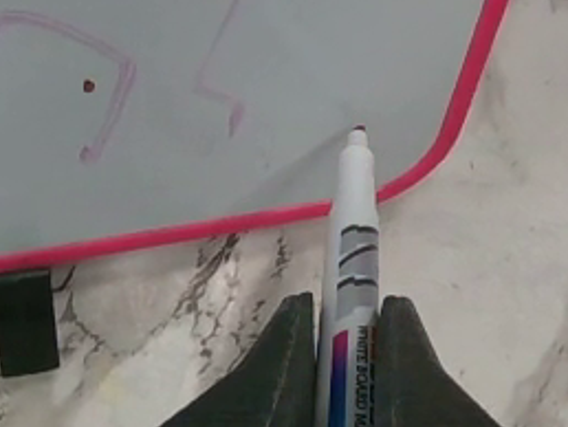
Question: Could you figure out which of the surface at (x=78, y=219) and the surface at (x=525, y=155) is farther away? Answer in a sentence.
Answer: Of the surface at (x=78, y=219) and the surface at (x=525, y=155), the more distant from the viewpoint is the surface at (x=525, y=155).

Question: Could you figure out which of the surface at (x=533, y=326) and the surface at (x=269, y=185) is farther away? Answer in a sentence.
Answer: Of the surface at (x=533, y=326) and the surface at (x=269, y=185), the more distant from the viewpoint is the surface at (x=533, y=326).

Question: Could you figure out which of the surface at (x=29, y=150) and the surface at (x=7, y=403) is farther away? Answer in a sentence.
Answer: Of the surface at (x=29, y=150) and the surface at (x=7, y=403), the more distant from the viewpoint is the surface at (x=7, y=403).

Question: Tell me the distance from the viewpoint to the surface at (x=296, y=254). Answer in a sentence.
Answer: The surface at (x=296, y=254) lies at roughly 23.8 cm from the camera.

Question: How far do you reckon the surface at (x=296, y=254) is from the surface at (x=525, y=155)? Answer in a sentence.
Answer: The straight-line distance between the surface at (x=296, y=254) and the surface at (x=525, y=155) is 8.1 cm.

